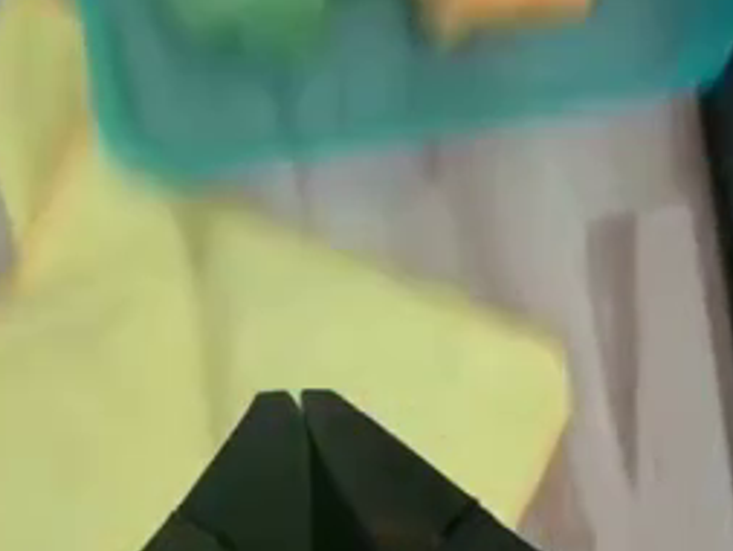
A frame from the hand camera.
Kindly provide the distance between the spot at (534,192) and the spot at (18,27). I need it in cm.
Answer:
19.3 centimeters
How far off is the spot at (534,192) from whoever took this picture in cm?
Answer:
35.8 centimeters
Camera-wise, the spot at (491,184) or the spot at (18,27), which is closer?
Answer:
the spot at (18,27)
distance from camera to the spot at (525,50) in cm?
Answer:
31.2 centimeters
Distance of the spot at (36,62) from the lens in cm?
Answer:
30.9 centimeters
